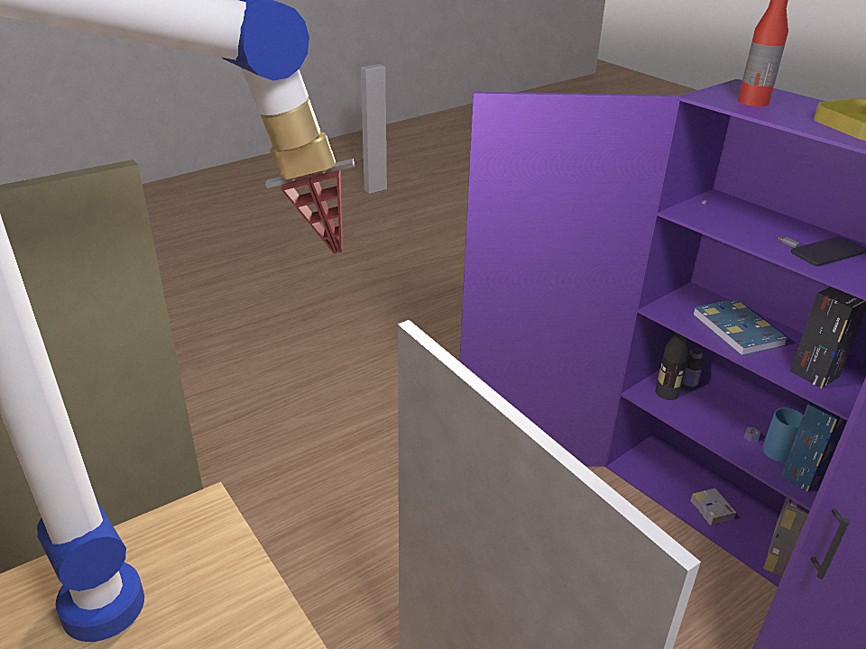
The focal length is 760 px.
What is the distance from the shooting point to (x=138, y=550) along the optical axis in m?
0.961

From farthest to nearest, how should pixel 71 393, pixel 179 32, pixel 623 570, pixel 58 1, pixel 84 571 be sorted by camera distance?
pixel 71 393, pixel 623 570, pixel 84 571, pixel 179 32, pixel 58 1

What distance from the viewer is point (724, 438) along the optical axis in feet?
5.980

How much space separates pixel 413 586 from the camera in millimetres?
1406

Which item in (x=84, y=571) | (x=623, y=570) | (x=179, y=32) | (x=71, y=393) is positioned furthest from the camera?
(x=71, y=393)

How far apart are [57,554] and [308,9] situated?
11.665 feet

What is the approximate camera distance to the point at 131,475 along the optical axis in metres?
1.160

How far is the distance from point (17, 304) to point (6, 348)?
0.041 meters

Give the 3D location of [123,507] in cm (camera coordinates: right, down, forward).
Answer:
(-48.0, 28.3, 117.9)

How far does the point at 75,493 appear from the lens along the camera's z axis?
0.763 metres

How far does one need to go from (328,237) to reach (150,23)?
296 mm

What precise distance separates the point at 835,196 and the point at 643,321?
0.500m

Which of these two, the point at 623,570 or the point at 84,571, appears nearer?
the point at 84,571

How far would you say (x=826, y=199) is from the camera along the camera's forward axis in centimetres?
160.4

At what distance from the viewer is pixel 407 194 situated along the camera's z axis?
11.905 feet

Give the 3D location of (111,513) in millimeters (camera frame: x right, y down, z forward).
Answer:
(-495, 291, 1172)

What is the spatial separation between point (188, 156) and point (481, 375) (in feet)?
8.051

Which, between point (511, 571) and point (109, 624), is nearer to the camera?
point (109, 624)

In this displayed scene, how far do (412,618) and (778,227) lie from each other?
110.9 centimetres

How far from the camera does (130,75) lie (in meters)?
3.404

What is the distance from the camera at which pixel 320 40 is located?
3947 millimetres

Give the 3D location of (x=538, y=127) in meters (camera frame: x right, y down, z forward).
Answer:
(0.219, -0.407, 1.573)

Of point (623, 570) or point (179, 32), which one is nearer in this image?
point (179, 32)
